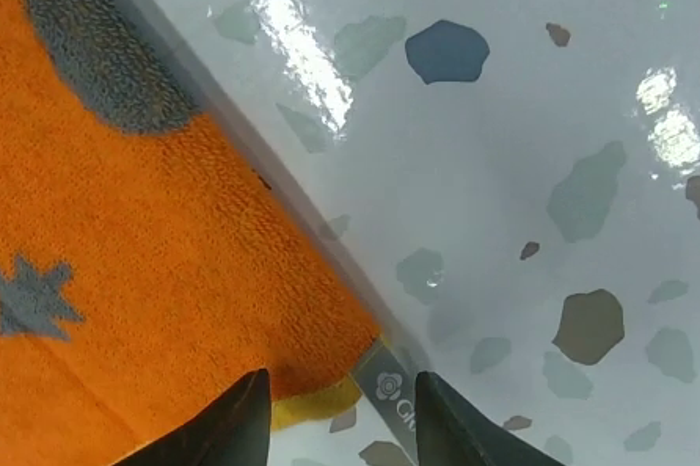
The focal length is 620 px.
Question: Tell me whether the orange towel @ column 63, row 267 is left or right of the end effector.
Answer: That's left.

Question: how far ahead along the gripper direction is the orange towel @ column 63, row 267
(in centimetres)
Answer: Estimated 3.0 centimetres.

